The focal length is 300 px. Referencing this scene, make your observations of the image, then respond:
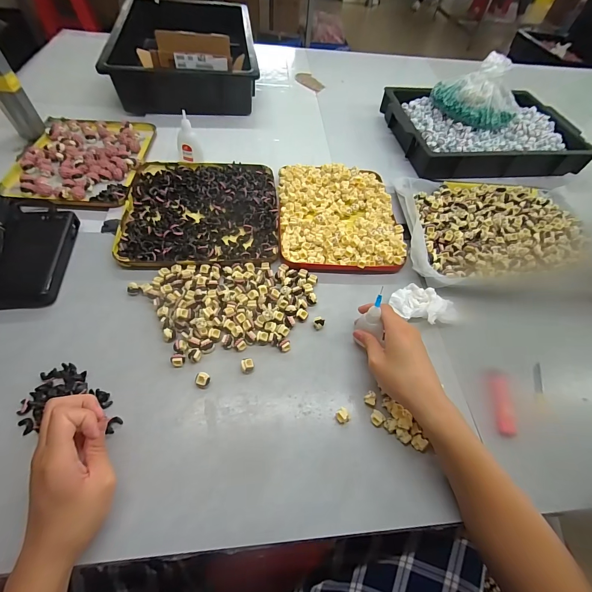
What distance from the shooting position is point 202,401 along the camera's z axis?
1.129 feet

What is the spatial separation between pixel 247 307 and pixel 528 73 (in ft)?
6.251

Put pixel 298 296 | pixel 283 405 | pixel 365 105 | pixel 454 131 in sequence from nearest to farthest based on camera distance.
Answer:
pixel 283 405 → pixel 298 296 → pixel 454 131 → pixel 365 105

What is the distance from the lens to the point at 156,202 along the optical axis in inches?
19.72

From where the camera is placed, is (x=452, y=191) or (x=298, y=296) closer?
(x=298, y=296)

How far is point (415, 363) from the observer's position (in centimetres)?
30.7

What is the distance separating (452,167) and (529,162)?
0.600 feet

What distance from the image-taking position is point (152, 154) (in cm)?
58.5

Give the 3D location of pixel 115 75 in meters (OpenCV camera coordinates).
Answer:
(-0.362, -0.442, 0.601)

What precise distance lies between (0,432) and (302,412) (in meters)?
0.314

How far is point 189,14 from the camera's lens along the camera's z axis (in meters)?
0.801

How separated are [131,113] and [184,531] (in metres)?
0.780

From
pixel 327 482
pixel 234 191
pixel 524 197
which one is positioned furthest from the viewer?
pixel 524 197

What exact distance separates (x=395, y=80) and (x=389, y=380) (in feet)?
2.985

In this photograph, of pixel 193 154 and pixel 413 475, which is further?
pixel 193 154

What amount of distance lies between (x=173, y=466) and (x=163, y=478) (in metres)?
0.013

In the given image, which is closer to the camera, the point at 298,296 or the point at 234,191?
the point at 298,296

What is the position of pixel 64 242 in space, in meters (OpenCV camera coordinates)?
(-0.333, -0.077, 0.431)

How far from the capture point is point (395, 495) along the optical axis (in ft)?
1.017

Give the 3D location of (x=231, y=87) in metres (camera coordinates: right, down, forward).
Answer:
(-0.139, -0.446, 0.643)

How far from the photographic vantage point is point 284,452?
0.322 meters

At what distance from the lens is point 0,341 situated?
0.356 metres

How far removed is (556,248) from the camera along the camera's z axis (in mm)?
495
